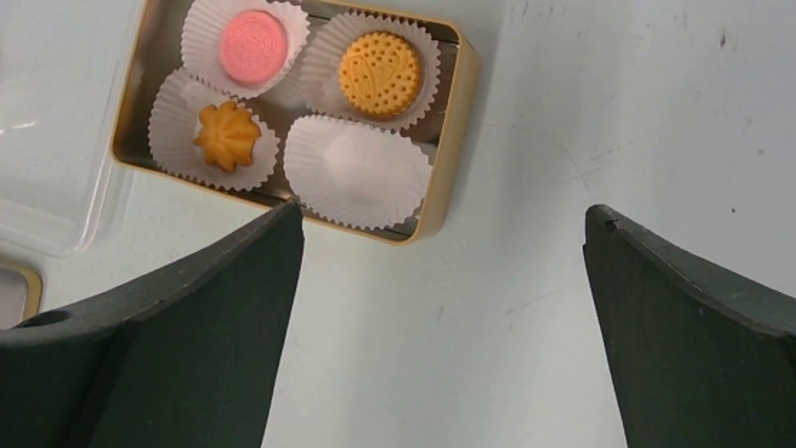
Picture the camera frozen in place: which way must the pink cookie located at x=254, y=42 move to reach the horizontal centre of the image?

right

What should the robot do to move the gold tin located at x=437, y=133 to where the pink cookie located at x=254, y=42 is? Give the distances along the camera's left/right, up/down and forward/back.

left 4.4 inches, then up 2.3 inches, then forward 1.7 inches

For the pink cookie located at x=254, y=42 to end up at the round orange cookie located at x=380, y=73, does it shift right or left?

right

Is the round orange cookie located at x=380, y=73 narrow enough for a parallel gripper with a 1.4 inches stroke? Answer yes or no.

no

